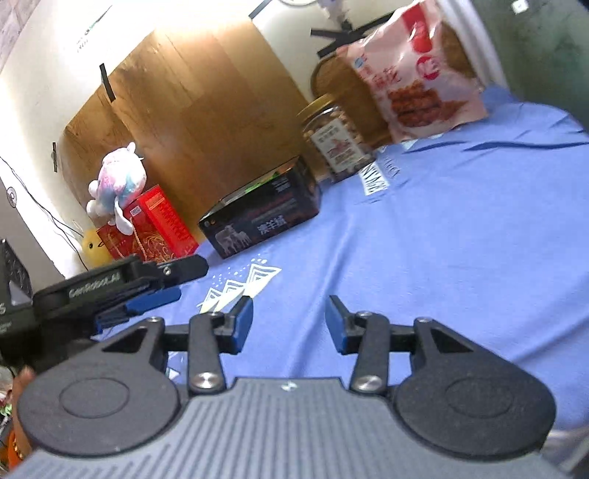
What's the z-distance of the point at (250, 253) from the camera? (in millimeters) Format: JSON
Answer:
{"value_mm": 435}
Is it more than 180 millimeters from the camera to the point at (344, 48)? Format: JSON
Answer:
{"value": true}
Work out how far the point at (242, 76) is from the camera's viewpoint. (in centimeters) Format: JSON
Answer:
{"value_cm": 50.8}
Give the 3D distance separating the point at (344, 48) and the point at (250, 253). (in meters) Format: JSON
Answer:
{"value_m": 0.439}
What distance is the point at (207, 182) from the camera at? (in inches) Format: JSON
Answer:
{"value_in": 25.3}
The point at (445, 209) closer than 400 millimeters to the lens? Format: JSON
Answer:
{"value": true}
